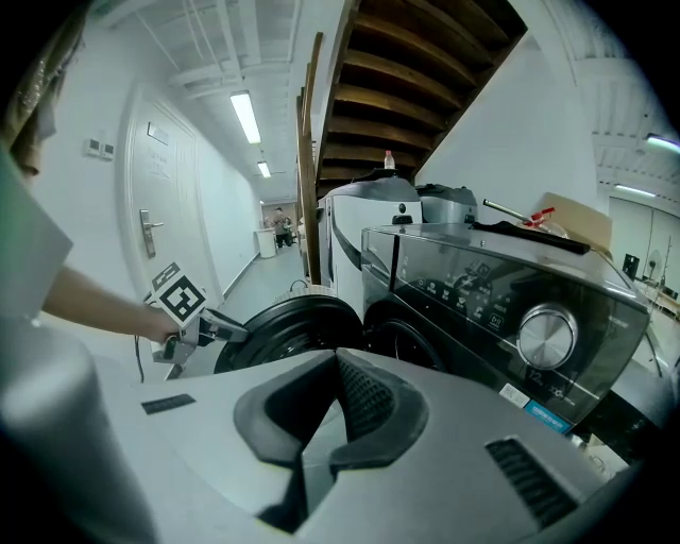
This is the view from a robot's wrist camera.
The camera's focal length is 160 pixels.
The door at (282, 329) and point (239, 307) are 1.7 metres apart.
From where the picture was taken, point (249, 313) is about 1.5 metres away.
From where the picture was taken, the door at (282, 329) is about 0.3 metres away.
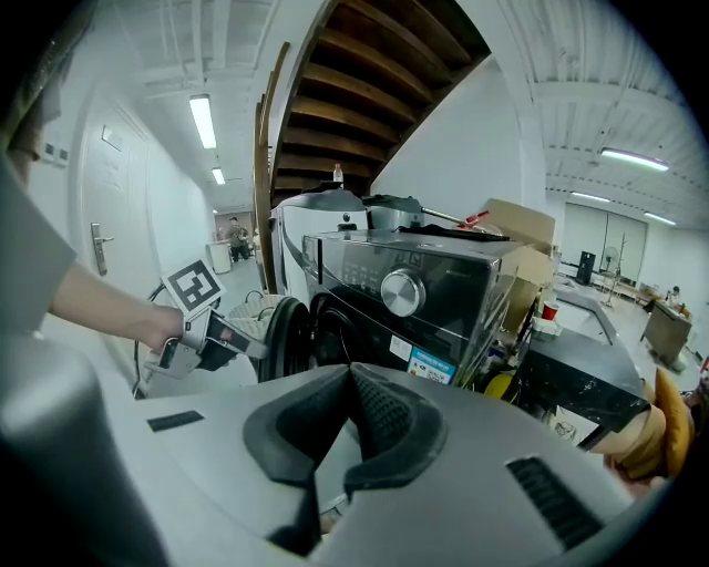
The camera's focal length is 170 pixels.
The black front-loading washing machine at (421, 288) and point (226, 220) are 4.6 metres apart.
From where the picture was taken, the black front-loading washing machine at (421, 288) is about 0.2 metres away.
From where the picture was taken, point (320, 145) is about 1.3 metres away.
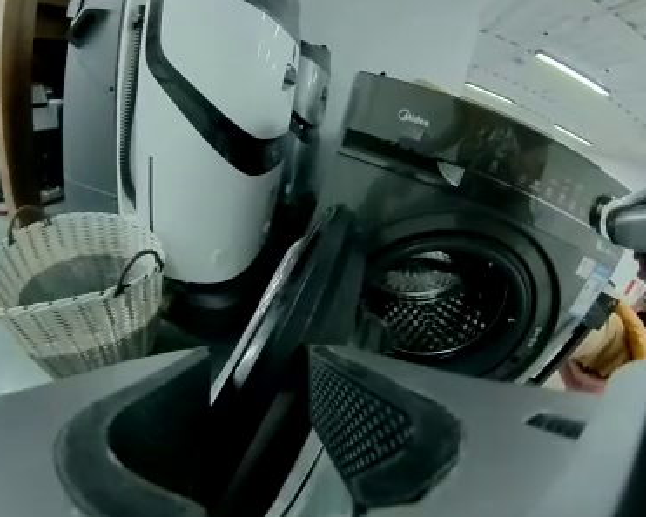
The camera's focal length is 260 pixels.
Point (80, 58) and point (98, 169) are 0.3 metres apart.
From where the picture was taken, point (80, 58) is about 0.4 metres away.
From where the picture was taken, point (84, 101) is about 0.4 metres away.
